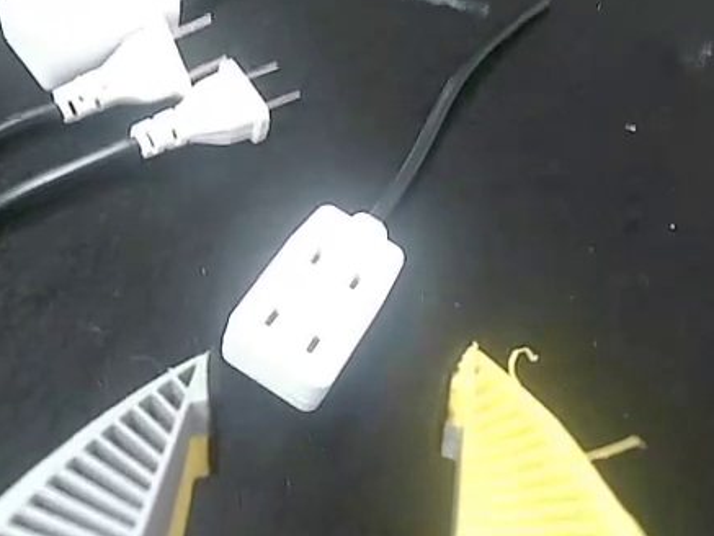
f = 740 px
Query: Is point x=484, y=280 or point x=595, y=105 the nearer one?
Result: Point x=484, y=280.
Query: Is point x=182, y=314 or point x=448, y=142 the nearer one?
Result: Point x=182, y=314.
Query: distance camera point x=180, y=296
Result: About 0.20 m.
Query: Is point x=564, y=420 less than 0.1 m out from the lens?
Result: No.
Query: is point x=378, y=469 further away than 0.3 m from cam
Result: No.
